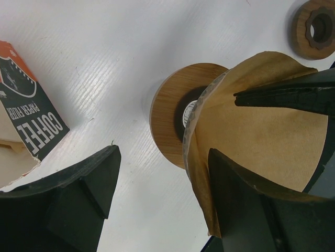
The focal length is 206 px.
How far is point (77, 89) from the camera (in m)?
0.287
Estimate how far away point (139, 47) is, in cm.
29.8
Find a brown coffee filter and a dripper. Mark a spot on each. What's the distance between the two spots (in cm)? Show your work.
Brown coffee filter: at (256, 131), depth ≈ 15.2 cm
Dripper: at (167, 113), depth ≈ 17.8 cm
Gap in the image plane ≈ 6.8 cm
Depth gap = 17.8 − 15.2 = 2.6 cm
Straight-line distance = √(gap in the image plane² + depth gap²) = √(6.8² + 2.6²) = 7.3 cm
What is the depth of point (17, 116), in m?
0.180
